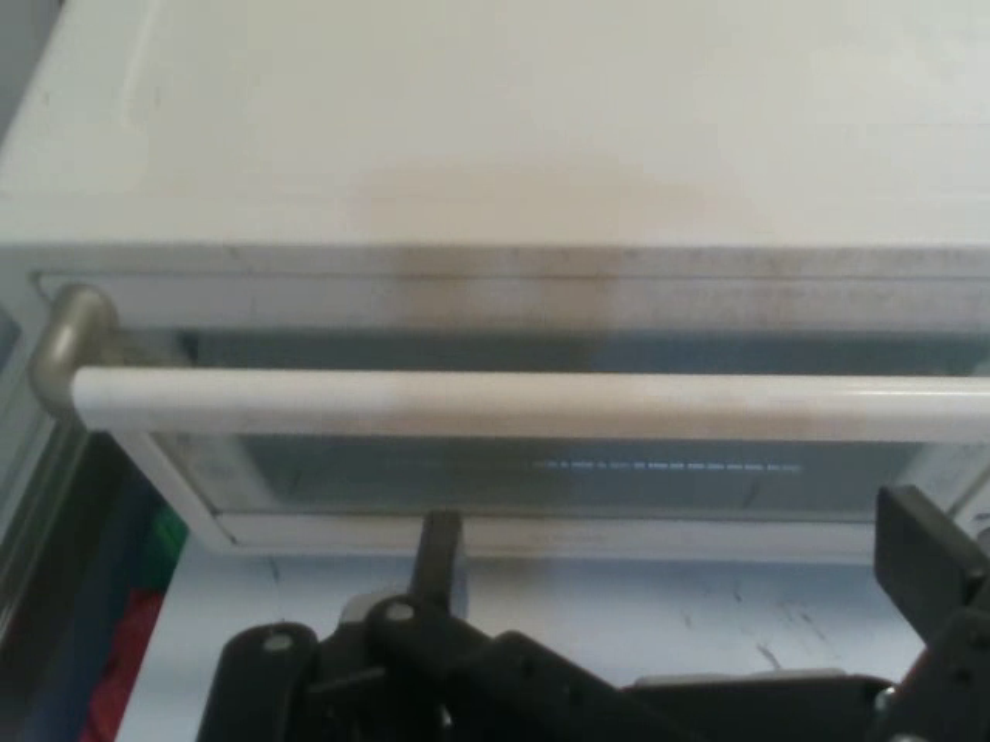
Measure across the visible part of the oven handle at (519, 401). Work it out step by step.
Real size ≈ 29.8 cm
Endpoints: (36, 352), (916, 442)
Apparent size = √((916 - 36)² + (442 - 352)²) = 885 px
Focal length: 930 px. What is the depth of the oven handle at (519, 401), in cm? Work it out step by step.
Distance from the camera = focal length × real size / apparent size = 930 × 29.8 / 885 = 31.3 cm
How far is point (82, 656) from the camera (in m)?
0.702
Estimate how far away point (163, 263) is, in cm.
32.9
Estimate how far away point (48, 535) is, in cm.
68.6
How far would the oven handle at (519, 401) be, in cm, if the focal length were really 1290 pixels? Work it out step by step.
Distance from the camera = focal length × real size / apparent size = 1290 × 29.8 / 885 = 43.4 cm
